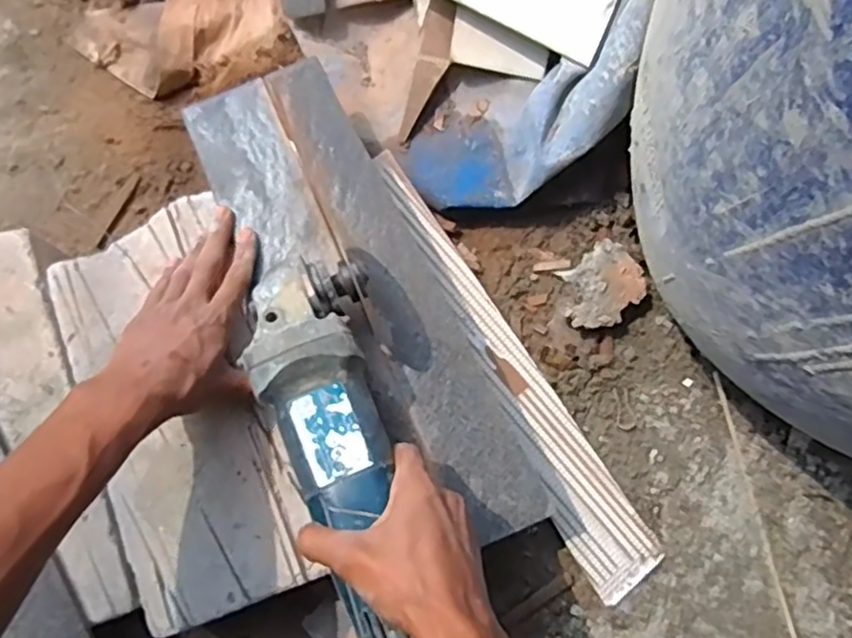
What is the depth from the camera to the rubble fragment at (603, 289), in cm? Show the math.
Edge pixels: (570, 325), (640, 265)
Real size across the view ≈ 7.5 cm
Size in the image = √((640 - 570)² + (325 - 265)²) = 92 px
Focal length ≈ 680 px
Depth = focal length × real size / size in the image = 680 × 7.5 / 92 = 55.4 cm
